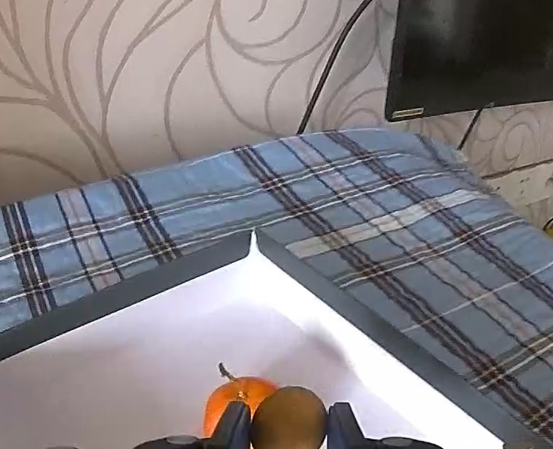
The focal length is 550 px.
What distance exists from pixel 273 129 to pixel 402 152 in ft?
0.612

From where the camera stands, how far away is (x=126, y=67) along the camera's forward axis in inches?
19.47

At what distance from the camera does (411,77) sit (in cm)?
55.9

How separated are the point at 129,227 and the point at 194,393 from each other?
0.151 m

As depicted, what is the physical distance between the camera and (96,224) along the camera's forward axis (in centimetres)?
35.8

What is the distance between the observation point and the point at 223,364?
264 mm

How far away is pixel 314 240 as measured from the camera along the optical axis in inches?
14.16

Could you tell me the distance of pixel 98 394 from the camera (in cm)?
24.2

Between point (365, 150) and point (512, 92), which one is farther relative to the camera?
point (512, 92)

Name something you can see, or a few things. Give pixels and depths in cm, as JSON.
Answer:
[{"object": "white shallow tray", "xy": [115, 356], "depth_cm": 25.8}, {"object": "round brown fruit", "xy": [288, 434], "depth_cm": 13.6}]

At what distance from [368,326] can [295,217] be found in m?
0.148

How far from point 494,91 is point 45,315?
0.592 meters

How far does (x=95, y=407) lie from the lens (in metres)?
0.236

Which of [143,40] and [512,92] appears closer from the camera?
[143,40]

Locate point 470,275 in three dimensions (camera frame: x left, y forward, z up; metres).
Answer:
(-0.123, 0.333, -0.030)

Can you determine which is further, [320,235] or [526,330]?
[320,235]

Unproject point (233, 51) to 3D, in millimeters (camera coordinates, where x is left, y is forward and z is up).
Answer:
(44, 542, 177)

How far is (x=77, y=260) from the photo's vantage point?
33.5 cm
